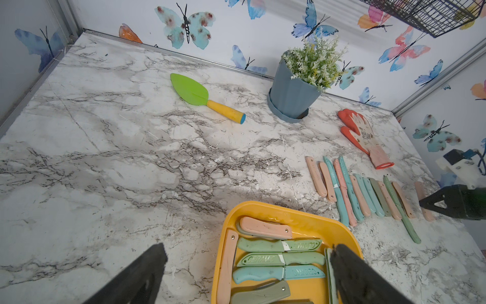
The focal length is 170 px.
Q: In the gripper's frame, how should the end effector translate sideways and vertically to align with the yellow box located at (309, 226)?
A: 11.7 centimeters to the right, 16.1 centimeters down.
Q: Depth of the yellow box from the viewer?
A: Approx. 31.0 centimeters.
